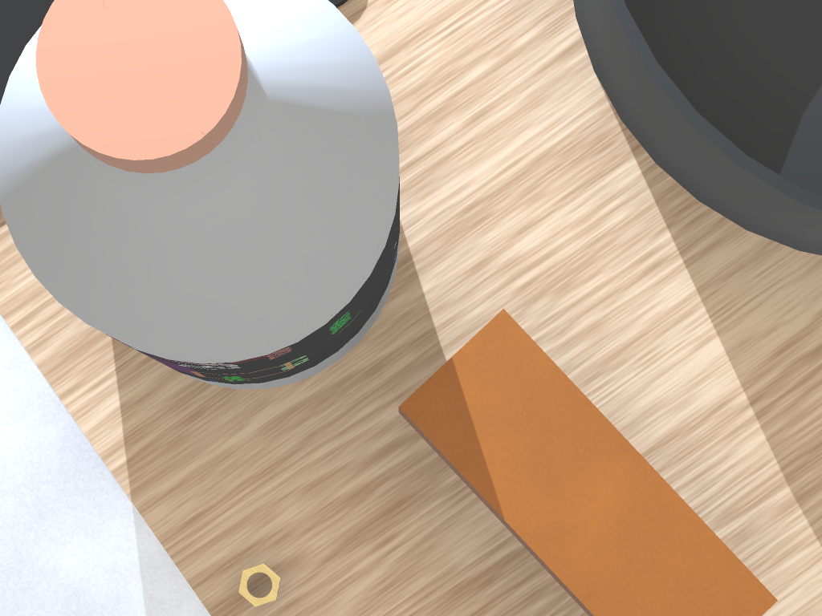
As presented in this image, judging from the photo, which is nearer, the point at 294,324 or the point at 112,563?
the point at 294,324

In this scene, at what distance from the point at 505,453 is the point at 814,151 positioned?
120mm

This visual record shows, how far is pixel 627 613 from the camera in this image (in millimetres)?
647

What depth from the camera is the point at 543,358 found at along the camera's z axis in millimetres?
651

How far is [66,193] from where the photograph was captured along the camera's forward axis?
0.481m

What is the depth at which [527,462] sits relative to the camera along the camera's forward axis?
0.649 meters

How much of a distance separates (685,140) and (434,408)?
86mm

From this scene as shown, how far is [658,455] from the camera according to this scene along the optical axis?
0.699 m

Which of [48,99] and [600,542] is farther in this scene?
[600,542]

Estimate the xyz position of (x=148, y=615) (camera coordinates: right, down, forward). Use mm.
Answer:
(-66, 78, 696)

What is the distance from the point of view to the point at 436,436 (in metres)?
0.650

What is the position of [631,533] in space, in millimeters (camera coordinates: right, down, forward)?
(52, 53, 649)

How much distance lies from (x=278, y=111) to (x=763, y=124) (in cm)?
25.8

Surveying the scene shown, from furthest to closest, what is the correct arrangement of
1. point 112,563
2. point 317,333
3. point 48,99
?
1. point 112,563
2. point 317,333
3. point 48,99

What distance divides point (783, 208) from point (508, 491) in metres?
0.093

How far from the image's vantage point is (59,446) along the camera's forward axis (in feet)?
2.292

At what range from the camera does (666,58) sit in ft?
2.301
